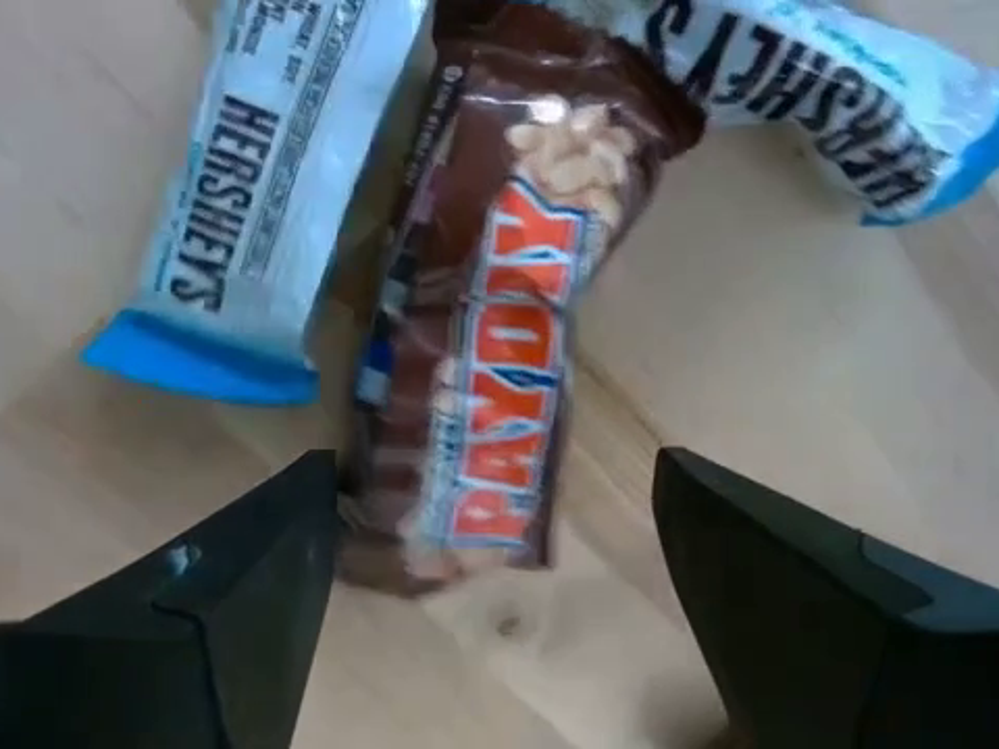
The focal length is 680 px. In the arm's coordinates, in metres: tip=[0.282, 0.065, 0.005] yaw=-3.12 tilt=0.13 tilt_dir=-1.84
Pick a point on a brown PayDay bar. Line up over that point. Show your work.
Brown PayDay bar: at (485, 375)
Where the gripper would land: (517, 486)
Gap right in the picture ≈ -0.006 m
Gap up in the picture ≈ 0.020 m
Picture right, in the arm's axes = (cos(yaw), sin(yaw)) = (cos(-3.12), sin(-3.12)) = (-1.000, -0.022)
Picture up, in the arm's axes = (-sin(yaw), cos(yaw)) = (0.022, -1.000)
Move = gap right × picture right + gap up × picture up = -0.006 × (-1.000, -0.022) + 0.020 × (0.022, -1.000) = (0.006, -0.020) m
New position = tip + move = (0.282, 0.065) + (0.006, -0.020) = (0.288, 0.045) m
Distance to move = √(0.006² + (-0.020)²) = 0.021 m
Lined up to begin with (within 0.02 m)? 0.021 ≥ 0.02, so no
